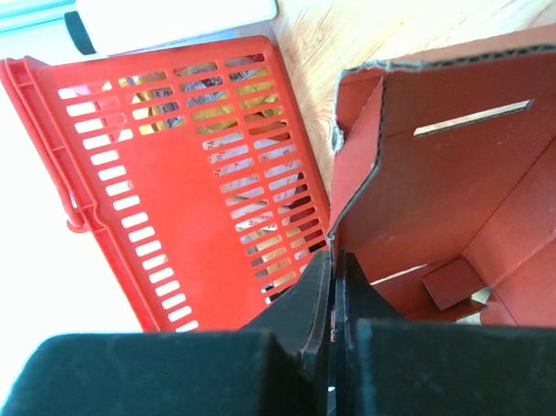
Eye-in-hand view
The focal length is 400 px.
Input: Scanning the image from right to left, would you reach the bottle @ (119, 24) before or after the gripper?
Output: After.
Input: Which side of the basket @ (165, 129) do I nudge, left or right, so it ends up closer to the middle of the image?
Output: Left.
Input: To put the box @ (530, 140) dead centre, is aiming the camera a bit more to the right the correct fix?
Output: Yes.
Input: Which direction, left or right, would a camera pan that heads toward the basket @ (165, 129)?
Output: Left.
